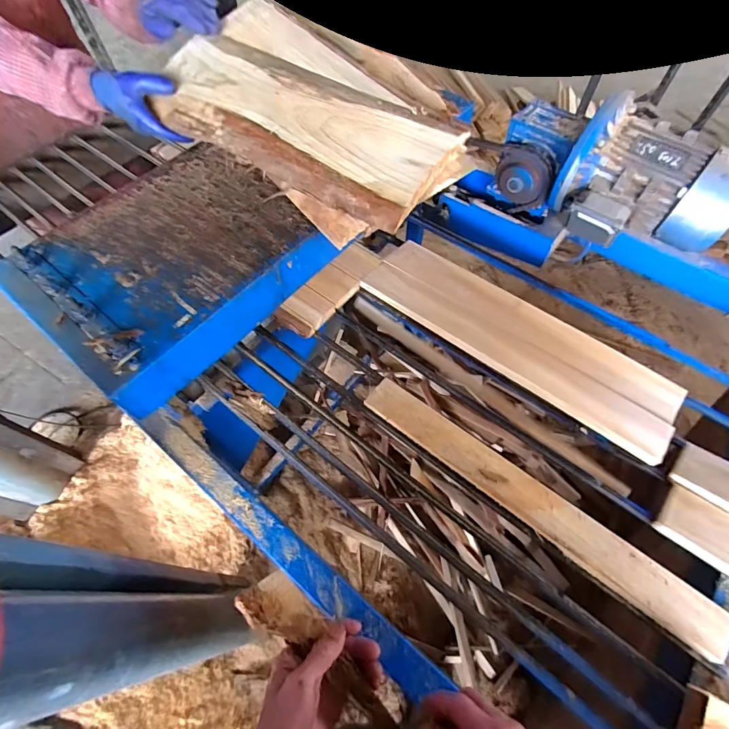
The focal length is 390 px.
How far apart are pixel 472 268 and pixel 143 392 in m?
1.620

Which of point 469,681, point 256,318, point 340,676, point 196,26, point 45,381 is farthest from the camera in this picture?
point 45,381

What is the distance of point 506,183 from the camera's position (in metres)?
0.750

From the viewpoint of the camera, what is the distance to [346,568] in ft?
3.941

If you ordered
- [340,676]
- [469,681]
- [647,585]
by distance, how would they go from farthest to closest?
[469,681] → [647,585] → [340,676]

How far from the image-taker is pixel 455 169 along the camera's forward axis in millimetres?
569

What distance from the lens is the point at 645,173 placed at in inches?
24.05

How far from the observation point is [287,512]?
124.9 centimetres

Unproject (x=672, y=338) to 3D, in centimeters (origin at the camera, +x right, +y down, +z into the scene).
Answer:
(136.0, -11.5, 172.8)

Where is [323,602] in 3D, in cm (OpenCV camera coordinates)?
(-4.9, 28.4, 46.7)

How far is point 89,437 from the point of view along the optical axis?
4.721ft

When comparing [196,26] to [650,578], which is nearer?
[650,578]

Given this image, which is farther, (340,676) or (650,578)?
(650,578)

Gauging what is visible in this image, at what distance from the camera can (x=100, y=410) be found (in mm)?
1492

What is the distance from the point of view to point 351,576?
119.3 centimetres

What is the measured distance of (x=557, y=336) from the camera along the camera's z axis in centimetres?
62.7

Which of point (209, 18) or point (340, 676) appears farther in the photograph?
point (209, 18)

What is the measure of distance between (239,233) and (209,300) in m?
0.124

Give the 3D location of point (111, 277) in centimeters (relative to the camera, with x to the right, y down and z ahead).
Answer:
(-34.9, -12.0, 54.1)

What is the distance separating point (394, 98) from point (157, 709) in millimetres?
1531

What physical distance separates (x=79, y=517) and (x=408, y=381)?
116.3 cm

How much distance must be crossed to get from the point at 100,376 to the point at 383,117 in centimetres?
51.3

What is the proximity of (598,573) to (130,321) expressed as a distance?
25.68 inches
